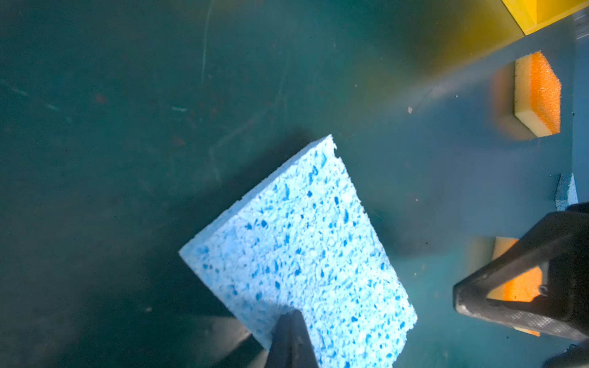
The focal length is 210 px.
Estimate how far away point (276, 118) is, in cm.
9.8
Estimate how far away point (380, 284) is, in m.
0.11
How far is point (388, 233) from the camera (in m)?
0.14
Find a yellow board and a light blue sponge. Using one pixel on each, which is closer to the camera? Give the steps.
Yellow board: pixel (534, 14), depth ≈ 26.1 cm
Light blue sponge: pixel (291, 251), depth ≈ 8.4 cm
Depths: 8.4 < 26.1
Closer to the camera: light blue sponge
